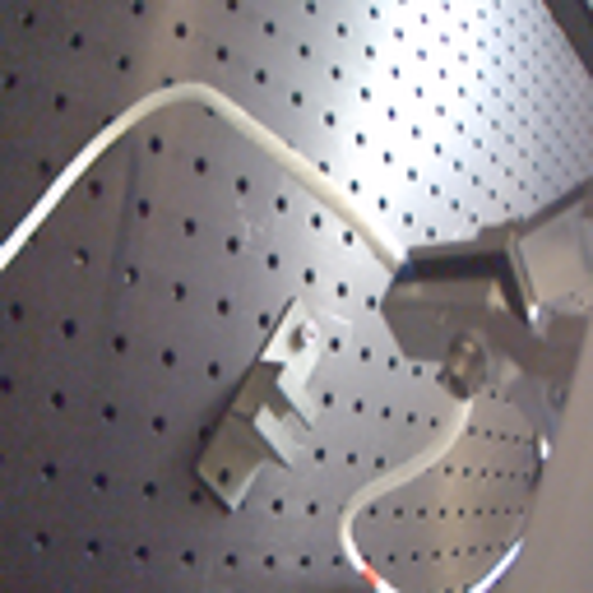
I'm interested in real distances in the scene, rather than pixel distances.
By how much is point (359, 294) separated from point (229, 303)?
0.09 metres

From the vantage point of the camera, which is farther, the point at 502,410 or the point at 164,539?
the point at 502,410

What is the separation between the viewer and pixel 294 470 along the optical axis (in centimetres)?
26.8

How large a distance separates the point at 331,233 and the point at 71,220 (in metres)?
0.15

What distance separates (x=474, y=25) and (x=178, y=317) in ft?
1.05

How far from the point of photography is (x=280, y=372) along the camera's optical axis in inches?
9.11

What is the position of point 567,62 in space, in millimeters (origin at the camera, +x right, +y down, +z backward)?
(321, -216, -503)

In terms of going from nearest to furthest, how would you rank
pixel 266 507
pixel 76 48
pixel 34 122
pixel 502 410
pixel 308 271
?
1. pixel 34 122
2. pixel 76 48
3. pixel 266 507
4. pixel 308 271
5. pixel 502 410

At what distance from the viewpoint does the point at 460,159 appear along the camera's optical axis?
1.186 feet

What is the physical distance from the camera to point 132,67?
215mm

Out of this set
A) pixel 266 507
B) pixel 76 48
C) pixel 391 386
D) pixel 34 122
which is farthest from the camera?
pixel 391 386

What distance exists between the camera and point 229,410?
0.795 ft

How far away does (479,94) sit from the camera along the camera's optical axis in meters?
0.38

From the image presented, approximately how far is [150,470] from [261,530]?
70mm

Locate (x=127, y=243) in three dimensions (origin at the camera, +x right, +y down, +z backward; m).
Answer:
(-0.080, -0.020, -0.215)

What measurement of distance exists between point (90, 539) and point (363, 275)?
192 mm

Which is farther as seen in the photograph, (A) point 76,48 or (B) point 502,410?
(B) point 502,410

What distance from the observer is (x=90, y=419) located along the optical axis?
20.4cm

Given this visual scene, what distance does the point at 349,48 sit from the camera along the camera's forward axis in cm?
29.6

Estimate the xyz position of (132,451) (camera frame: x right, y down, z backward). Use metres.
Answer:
(-0.079, 0.053, -0.215)

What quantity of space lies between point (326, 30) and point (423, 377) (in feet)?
0.61

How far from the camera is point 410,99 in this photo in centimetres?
32.7

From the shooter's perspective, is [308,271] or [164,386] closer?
[164,386]
